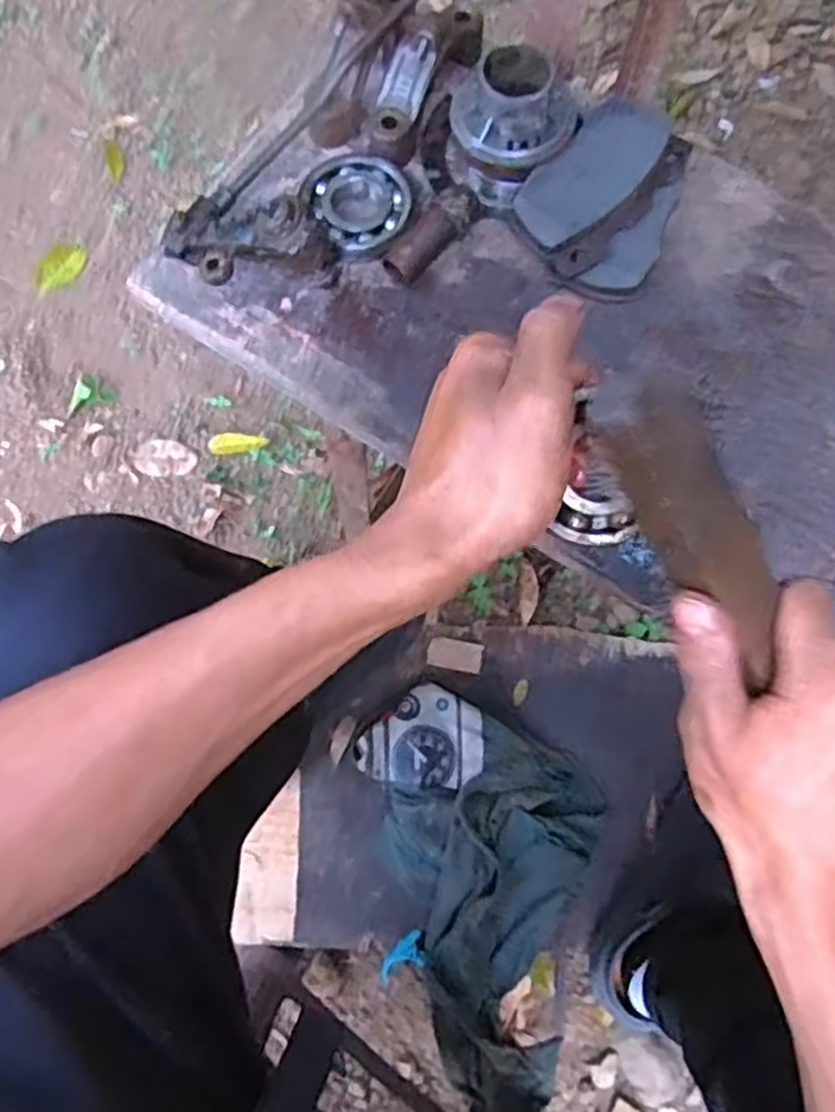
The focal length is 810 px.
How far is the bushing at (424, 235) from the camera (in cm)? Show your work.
Endpoints: (472, 194), (390, 277)
True span ≈ 7.2 cm
Apparent span = sqrt((472 - 390)^2 + (277 - 194)^2) = 117 px
Distance from the camera = focal length * true span / apparent span = 810 * 7.2 / 117 = 49.8 cm
